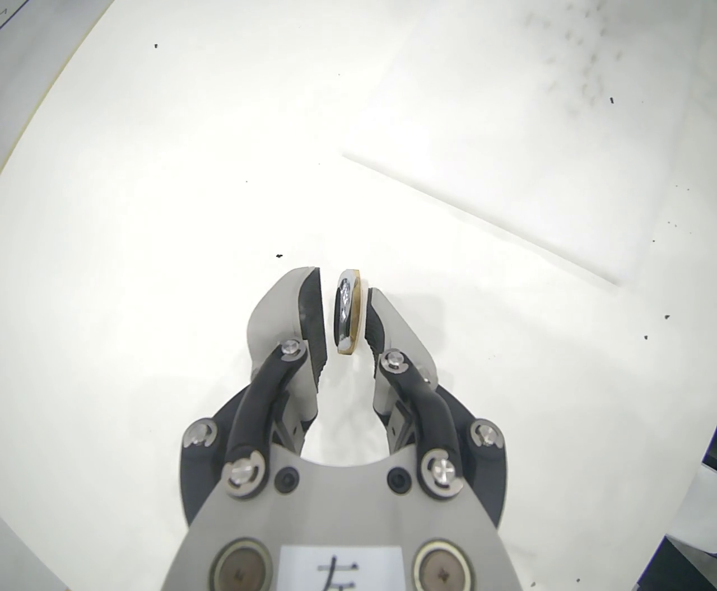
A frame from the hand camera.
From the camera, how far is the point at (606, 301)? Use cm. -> 15.8 cm or so.
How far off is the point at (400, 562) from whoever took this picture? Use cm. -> 4.7 cm or so.
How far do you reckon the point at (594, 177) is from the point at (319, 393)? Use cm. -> About 22.6 cm apart.
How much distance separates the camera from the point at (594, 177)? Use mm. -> About 164 mm.
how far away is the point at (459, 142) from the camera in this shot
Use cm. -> 17.4 cm, roughly.
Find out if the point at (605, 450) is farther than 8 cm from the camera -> Yes
